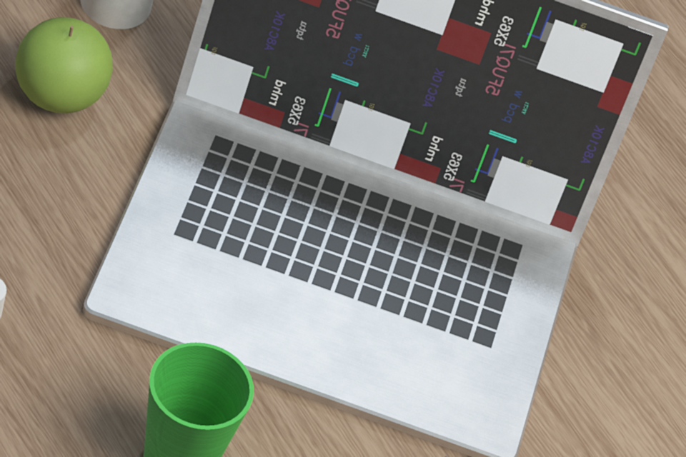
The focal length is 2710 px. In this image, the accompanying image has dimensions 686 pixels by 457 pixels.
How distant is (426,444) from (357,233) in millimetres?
194

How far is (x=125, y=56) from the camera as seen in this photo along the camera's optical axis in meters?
2.24

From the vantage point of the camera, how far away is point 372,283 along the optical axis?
2.13 m

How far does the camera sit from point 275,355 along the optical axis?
6.775 feet

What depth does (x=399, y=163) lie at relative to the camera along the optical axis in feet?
7.19

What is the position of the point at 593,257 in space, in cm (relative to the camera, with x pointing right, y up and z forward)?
(20.4, -2.4, 221.1)

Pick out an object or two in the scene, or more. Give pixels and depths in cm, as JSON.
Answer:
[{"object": "laptop", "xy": [380, 199], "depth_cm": 218.3}]

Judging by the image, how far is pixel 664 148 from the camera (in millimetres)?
2304

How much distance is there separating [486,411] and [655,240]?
0.25 meters

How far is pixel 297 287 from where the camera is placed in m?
2.11

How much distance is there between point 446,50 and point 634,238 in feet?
0.79

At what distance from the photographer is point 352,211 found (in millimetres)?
2169

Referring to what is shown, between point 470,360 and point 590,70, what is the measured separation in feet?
0.80

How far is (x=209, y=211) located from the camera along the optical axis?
2.14m

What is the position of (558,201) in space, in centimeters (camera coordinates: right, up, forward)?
(17.3, 2.2, 218.1)

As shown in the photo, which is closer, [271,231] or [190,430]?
[190,430]

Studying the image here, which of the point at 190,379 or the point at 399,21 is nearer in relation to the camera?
the point at 190,379
